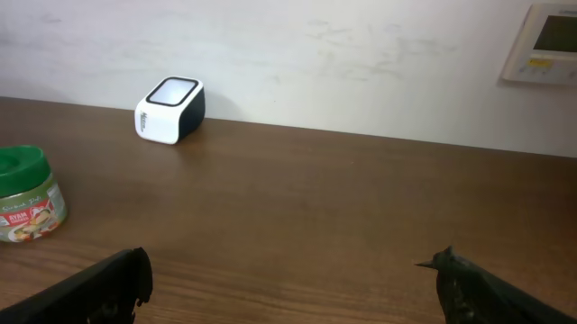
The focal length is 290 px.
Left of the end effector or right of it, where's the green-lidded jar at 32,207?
In this image, the green-lidded jar at 32,207 sits on the gripper's left.

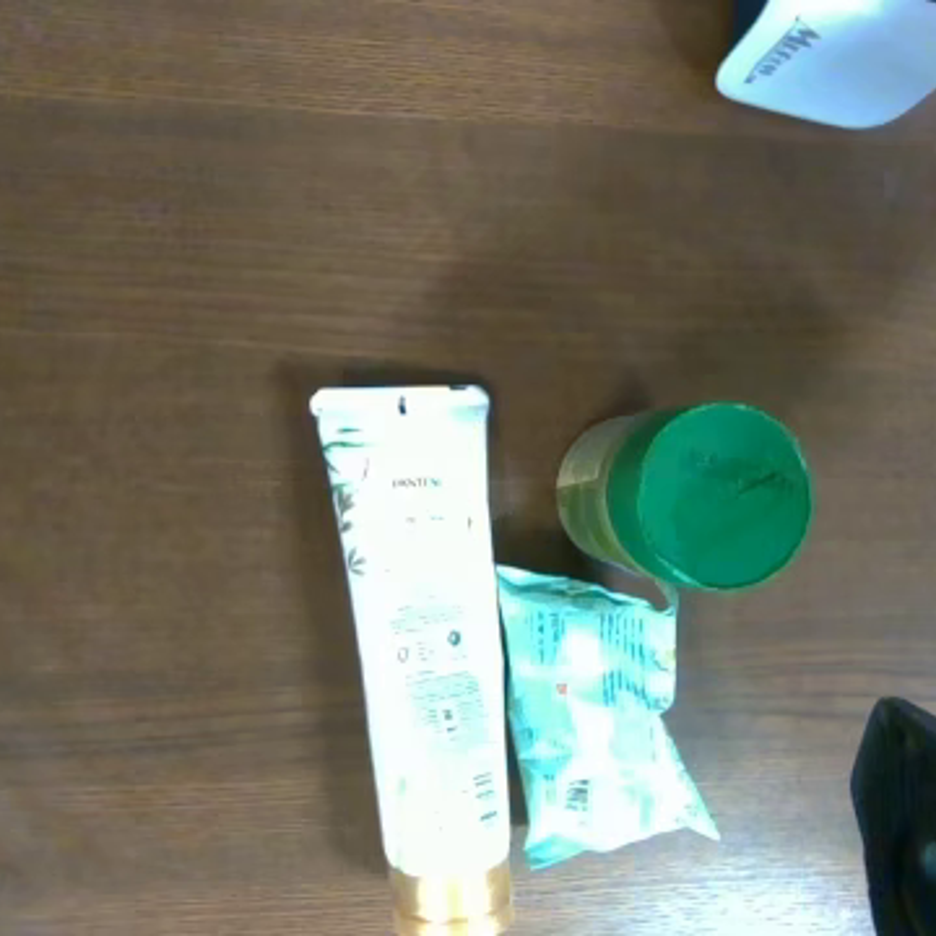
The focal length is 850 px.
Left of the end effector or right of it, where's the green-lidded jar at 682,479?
In this image, the green-lidded jar at 682,479 sits on the gripper's right.

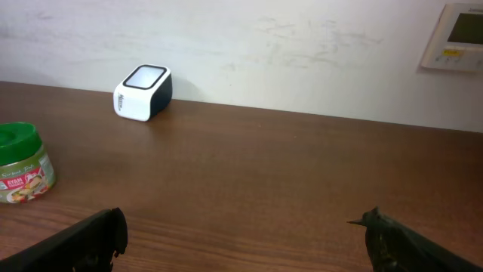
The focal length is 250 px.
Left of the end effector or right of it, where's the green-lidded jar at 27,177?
In this image, the green-lidded jar at 27,177 sits on the gripper's left.

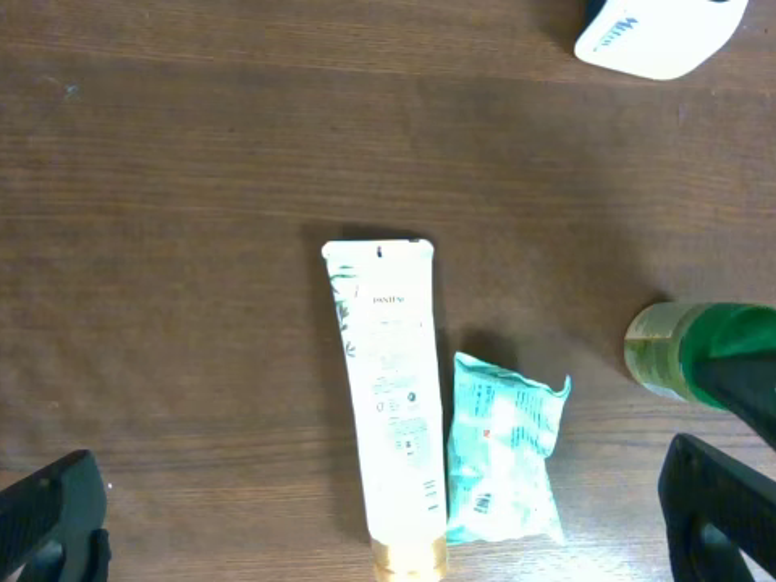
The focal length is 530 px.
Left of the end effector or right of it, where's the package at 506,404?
In this image, the package at 506,404 sits on the gripper's right.

